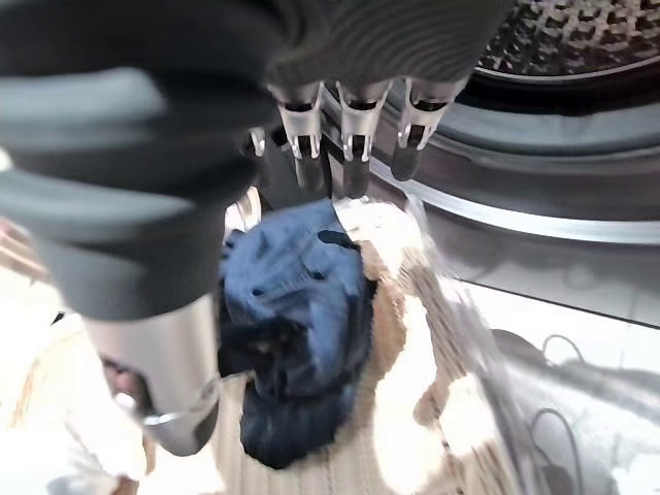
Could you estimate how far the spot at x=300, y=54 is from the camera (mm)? 67 millimeters.
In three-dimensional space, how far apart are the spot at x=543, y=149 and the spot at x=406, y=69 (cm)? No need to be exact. 28 centimeters.
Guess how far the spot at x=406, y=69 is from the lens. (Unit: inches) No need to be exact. 3 inches.
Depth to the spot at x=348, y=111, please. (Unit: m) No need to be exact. 0.14 meters.
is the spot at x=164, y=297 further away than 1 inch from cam Yes.
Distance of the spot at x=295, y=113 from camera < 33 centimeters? Yes.
